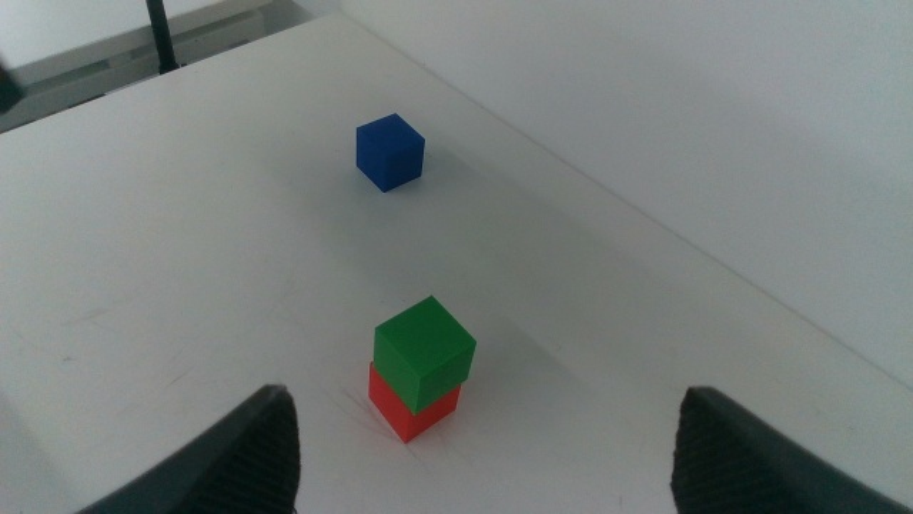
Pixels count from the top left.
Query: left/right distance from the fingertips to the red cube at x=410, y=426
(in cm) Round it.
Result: Left: 4 cm.
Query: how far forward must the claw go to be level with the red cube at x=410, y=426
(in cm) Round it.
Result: About 29 cm.
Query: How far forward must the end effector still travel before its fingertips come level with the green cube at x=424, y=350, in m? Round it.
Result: About 0.28 m.
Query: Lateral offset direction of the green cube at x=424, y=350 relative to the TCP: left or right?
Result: Left.
